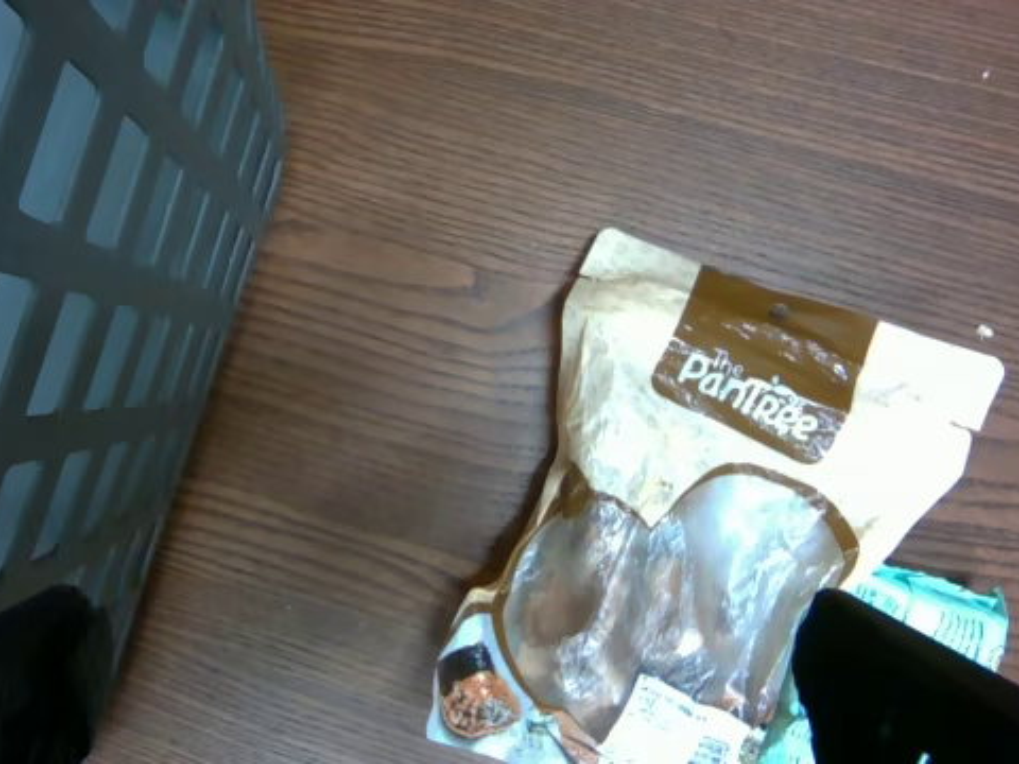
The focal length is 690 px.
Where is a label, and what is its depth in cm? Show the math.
Pixel: (763, 357)
Edge pixels: (680, 320), (852, 397)
Span in the image = √((852 - 680)² + (397 - 320)²) = 188 px
True span ≈ 7.0 cm
Depth = focal length · true span / span in the image = 690 · 7.0 / 188 = 25.7 cm
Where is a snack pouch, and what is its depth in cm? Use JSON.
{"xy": [769, 417], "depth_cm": 25.9}
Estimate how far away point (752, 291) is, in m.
0.279
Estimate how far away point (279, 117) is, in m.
0.260
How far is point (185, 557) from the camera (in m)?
0.304
